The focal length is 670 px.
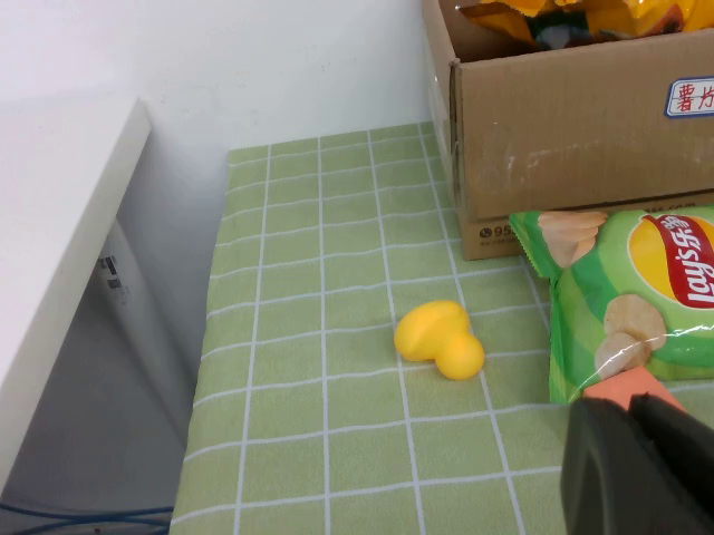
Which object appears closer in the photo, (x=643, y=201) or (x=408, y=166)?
(x=643, y=201)

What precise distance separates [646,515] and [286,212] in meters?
0.503

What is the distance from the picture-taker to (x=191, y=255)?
75.1 centimetres

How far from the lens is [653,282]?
354 millimetres

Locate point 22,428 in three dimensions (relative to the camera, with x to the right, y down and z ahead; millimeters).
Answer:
(-185, 86, 382)

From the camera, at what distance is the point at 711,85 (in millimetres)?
392

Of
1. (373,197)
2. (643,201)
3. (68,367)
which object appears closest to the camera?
(643,201)

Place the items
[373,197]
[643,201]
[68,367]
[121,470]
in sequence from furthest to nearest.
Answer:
1. [121,470]
2. [68,367]
3. [373,197]
4. [643,201]

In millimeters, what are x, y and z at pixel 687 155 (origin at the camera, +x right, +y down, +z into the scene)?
(209, -76, 424)

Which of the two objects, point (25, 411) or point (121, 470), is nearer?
point (25, 411)

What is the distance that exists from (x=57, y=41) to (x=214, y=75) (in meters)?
0.136

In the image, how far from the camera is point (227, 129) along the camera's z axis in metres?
0.650

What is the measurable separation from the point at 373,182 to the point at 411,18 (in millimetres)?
145

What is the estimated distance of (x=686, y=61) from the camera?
38.3cm

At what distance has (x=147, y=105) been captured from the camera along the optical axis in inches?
24.89

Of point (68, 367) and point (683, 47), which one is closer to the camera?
point (683, 47)

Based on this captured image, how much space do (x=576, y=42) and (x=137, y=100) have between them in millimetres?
393

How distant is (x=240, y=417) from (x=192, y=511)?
6.2 cm

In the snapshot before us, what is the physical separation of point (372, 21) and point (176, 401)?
0.461m

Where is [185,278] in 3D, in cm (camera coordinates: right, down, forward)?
(-19.1, 0.2, 77.3)

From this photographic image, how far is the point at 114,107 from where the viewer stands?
61.9 centimetres

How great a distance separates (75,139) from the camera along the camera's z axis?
57.9 cm

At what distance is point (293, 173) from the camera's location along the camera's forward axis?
61.1cm
